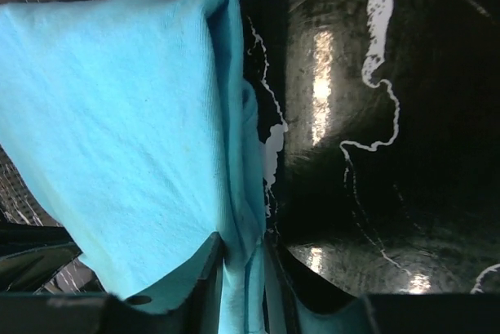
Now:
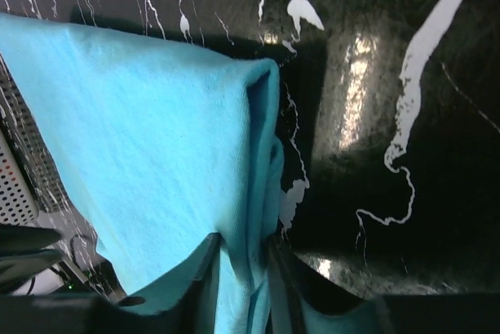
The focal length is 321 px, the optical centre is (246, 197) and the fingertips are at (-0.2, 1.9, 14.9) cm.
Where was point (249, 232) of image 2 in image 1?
[232, 188]
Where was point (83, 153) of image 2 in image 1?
[45, 149]
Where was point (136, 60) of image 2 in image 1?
[85, 20]
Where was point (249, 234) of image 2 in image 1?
[232, 191]
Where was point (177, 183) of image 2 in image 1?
[150, 156]
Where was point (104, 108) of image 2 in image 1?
[63, 89]
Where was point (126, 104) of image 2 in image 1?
[83, 77]
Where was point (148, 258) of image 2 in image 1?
[128, 250]
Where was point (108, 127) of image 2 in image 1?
[68, 112]
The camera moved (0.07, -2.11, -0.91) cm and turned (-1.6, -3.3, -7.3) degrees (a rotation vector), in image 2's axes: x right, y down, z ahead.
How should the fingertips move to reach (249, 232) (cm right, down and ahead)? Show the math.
Match in image 1: (232, 188)
Lens distortion: small
Without the rotation = (232, 188) rotated by (1.6, 3.3, 7.3) degrees = (252, 179)
Parallax in y = 179 − 232 = -53 px
Pixels from centre = 179 − 197 = -18 px
Depth = (focal length × move down − pixels from centre × move ahead) / parallax = (321 × (-2.11) − (-18) × (-0.91)) / (-53) = (-677.31 − 16.38) / (-53) = -693.69 / (-53) = 13.1 cm
Right of the camera = (x − centre x) × depth / focal length = (249 − 246) × 13.1 / 321 = 0.1 cm
Down from the camera = (y − centre y) × depth / focal length = (232 − 197) × 13.1 / 321 = 1.4 cm
From the fingertips = (right, down, depth) − fingertips = (0.1, 1.4, 13.1) − (-0.2, 1.9, 14.9) = (0.3, -0.5, -1.8) cm
Between the fingers? maybe
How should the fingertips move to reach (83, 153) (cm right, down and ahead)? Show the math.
Match in image 1: (45, 149)
Lens distortion: small
Without the rotation = (45, 149) rotated by (1.6, 3.3, 7.3) degrees = (77, 118)
Parallax in y = 118 − 153 = -35 px
Pixels from centre = 118 − 197 = -79 px
Depth = (focal length × move down − pixels from centre × move ahead) / parallax = (321 × (-2.11) − (-79) × (-0.91)) / (-35) = (-677.31 − 71.89) / (-35) = -749.2 / (-35) = 21.4 cm
Right of the camera = (x − centre x) × depth / focal length = (83 − 246) × 21.4 / 321 = -10.9 cm
Down from the camera = (y − centre y) × depth / focal length = (153 − 197) × 21.4 / 321 = -2.9 cm
From the fingertips = (right, down, depth) − fingertips = (-10.9, -2.9, 21.4) − (-0.2, 1.9, 14.9) = (-10.7, -4.8, 6.5) cm
Between the fingers? no
